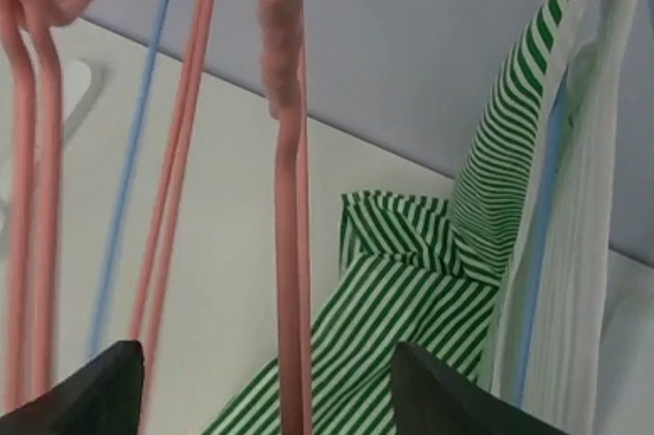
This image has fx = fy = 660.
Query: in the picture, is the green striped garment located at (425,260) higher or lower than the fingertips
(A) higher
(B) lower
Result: (A) higher
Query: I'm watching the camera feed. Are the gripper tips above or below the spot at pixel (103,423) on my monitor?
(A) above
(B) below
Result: (A) above
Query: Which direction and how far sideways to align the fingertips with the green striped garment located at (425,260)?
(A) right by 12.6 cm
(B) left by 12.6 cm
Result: (A) right by 12.6 cm
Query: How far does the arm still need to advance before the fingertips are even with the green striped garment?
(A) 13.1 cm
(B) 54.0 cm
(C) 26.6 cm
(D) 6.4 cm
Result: (C) 26.6 cm
